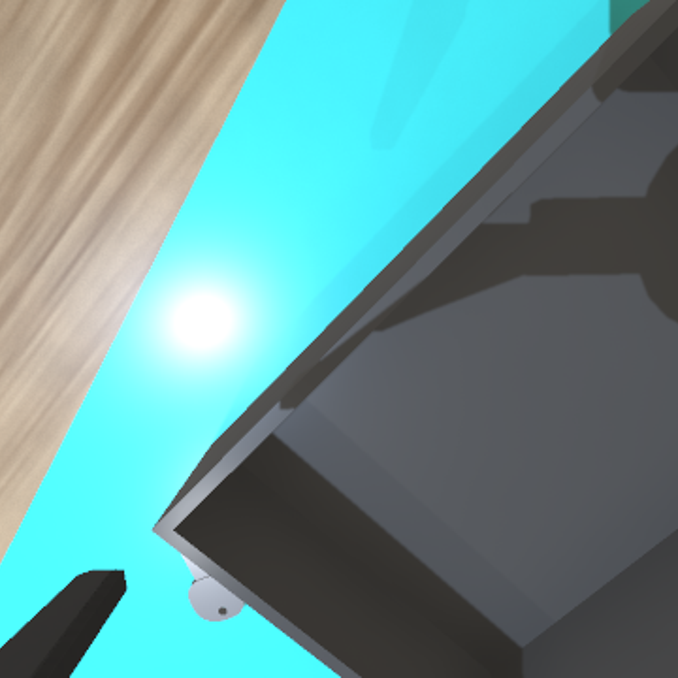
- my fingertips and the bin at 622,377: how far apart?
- Approx. 5.3 inches
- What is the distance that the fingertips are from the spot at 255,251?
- Approx. 5.0 inches
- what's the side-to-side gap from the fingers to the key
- Left: 3.1 inches
